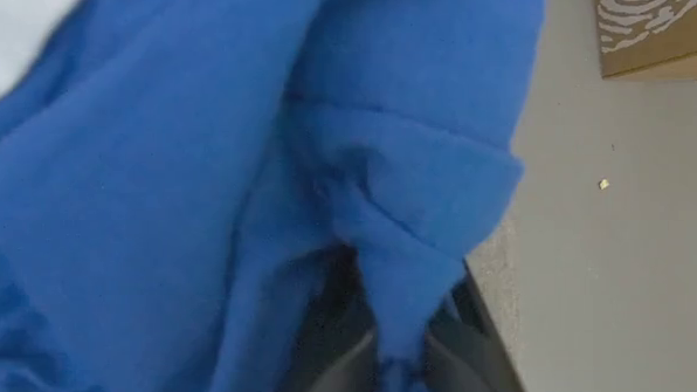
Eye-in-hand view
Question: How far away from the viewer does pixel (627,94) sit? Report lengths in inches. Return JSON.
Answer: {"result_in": 27.1}

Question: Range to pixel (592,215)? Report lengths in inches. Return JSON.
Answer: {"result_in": 25.5}

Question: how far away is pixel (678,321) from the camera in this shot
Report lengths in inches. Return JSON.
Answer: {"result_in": 26.9}

